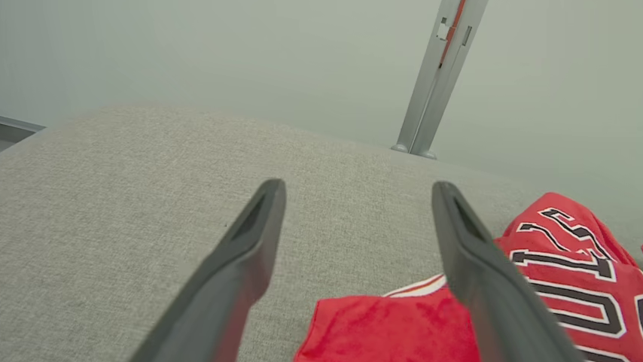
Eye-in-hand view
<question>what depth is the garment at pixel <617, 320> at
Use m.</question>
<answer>0.199 m</answer>
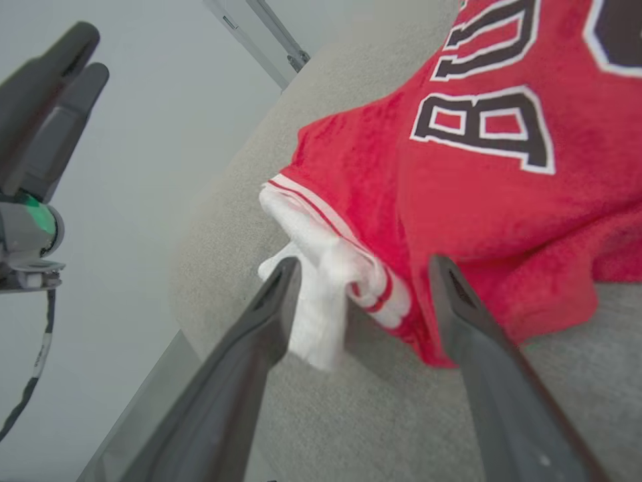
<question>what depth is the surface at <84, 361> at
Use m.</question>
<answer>0.727 m</answer>
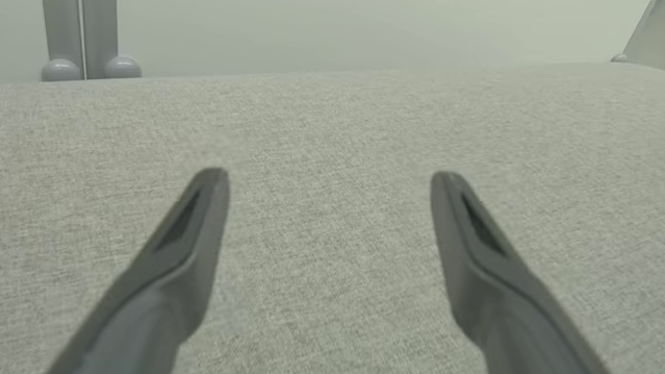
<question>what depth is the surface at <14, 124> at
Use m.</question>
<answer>0.230 m</answer>
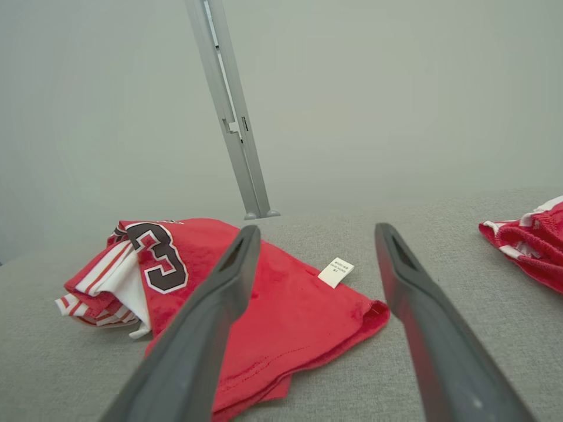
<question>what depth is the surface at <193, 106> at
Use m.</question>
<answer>0.733 m</answer>
